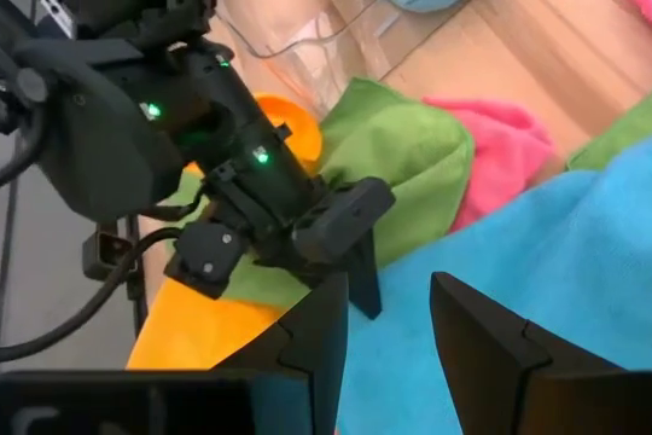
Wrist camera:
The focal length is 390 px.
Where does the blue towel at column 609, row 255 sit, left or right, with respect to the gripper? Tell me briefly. From what I can see, right.
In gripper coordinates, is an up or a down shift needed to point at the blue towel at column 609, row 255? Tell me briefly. The gripper should go down.
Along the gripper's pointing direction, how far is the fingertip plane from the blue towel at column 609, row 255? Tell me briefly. Roughly 4.6 inches.
